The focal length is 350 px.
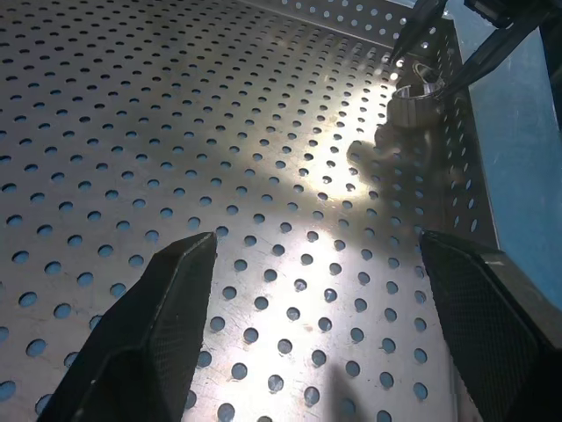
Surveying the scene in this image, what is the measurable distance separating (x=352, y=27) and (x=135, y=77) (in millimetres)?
220

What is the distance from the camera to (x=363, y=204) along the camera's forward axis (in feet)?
0.67

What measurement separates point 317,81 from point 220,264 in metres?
0.19

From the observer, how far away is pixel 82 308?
0.14m

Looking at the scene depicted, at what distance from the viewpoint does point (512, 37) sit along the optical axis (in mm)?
211

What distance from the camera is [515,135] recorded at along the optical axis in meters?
0.25

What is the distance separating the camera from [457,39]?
0.988ft

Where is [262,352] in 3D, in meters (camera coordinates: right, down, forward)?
(-0.008, 0.057, 0.142)

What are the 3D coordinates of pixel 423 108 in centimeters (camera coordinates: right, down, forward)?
(10.7, -7.9, 25.4)

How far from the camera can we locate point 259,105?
249 millimetres

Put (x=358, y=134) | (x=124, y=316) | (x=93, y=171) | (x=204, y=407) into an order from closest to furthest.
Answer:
(x=124, y=316) < (x=204, y=407) < (x=93, y=171) < (x=358, y=134)

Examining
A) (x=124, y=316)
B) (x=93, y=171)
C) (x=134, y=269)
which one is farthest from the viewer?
(x=93, y=171)

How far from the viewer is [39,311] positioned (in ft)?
0.45

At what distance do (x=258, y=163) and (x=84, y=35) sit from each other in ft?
0.61

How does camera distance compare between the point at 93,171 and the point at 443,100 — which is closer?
the point at 93,171

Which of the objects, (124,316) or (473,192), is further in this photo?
(473,192)

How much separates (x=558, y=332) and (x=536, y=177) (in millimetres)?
214

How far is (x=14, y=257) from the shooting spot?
0.15m

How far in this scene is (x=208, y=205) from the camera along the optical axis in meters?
0.18

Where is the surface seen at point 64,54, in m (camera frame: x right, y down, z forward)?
(-0.158, -0.116, 0.248)

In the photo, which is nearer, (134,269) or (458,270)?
(458,270)

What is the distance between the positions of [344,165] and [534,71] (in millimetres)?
261
